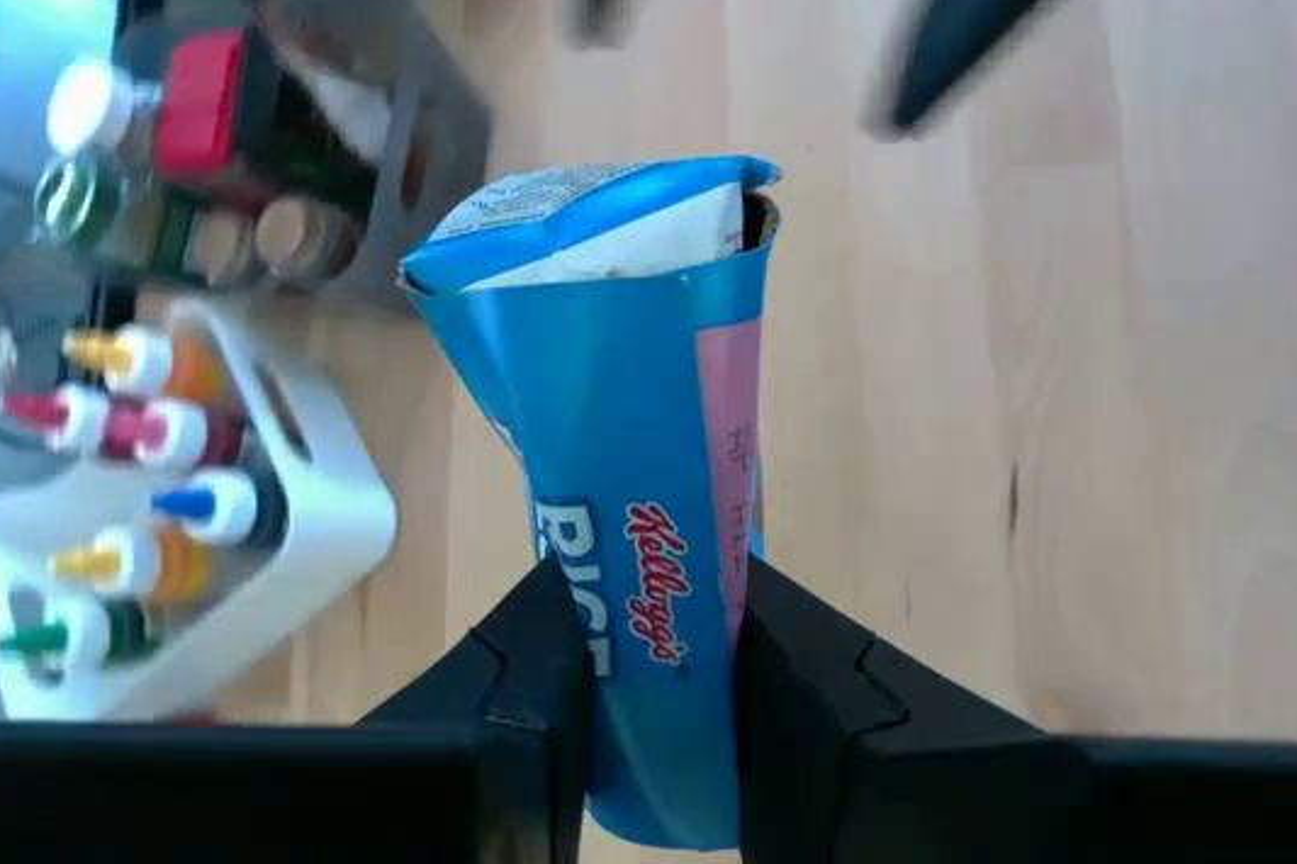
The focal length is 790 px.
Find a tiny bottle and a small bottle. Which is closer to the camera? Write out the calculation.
Tiny bottle: pixel (154, 363), depth ≈ 34.1 cm
Small bottle: pixel (225, 507), depth ≈ 30.5 cm
Compare the depths: 30.5 < 34.1
Answer: small bottle
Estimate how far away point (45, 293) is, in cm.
158.8
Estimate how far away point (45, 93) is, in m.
2.049
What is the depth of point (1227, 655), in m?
0.248
